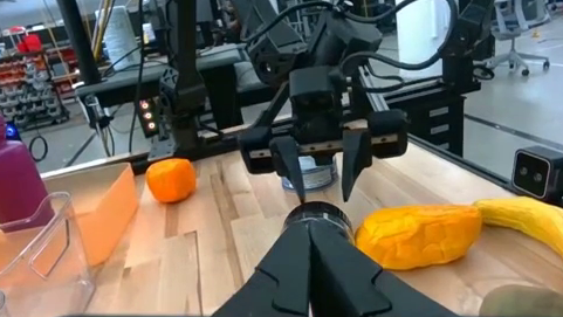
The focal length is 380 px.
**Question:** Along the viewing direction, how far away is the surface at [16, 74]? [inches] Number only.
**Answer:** 176.3

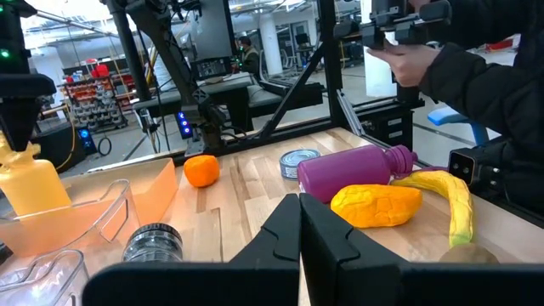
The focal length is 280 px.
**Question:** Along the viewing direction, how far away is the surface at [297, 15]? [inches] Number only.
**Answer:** 158.5

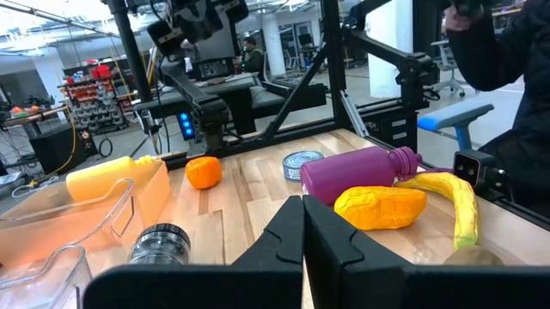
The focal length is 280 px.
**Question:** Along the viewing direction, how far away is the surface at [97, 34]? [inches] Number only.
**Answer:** 173.2

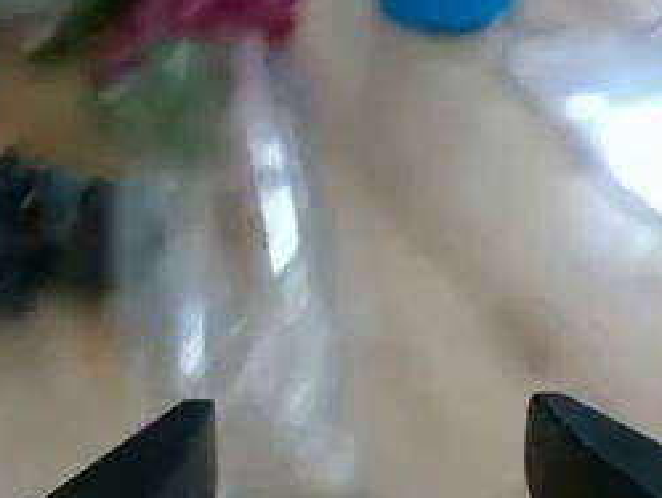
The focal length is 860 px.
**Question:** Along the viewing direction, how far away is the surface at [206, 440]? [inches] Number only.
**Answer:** 3.7

